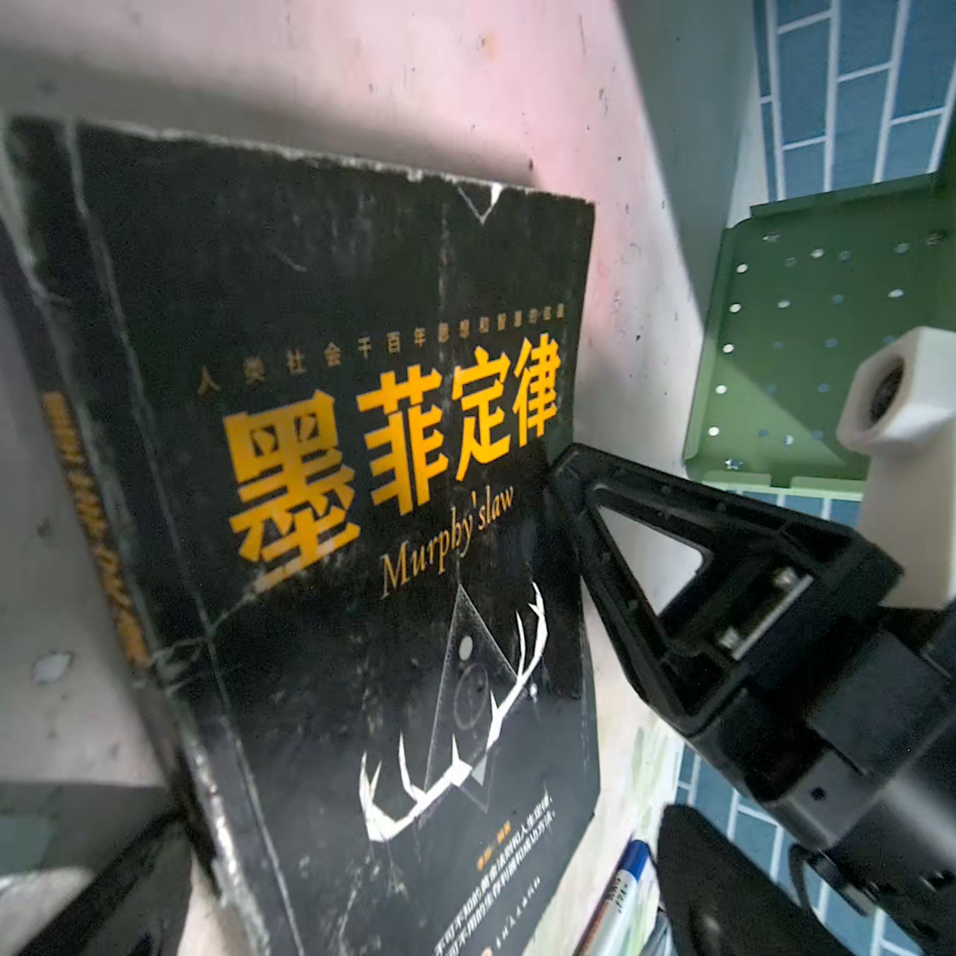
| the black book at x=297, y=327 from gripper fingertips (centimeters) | 8 |
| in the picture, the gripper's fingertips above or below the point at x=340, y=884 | above |
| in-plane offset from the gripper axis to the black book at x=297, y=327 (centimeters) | left: 2; up: 8 |
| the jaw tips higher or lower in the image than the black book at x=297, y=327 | lower |
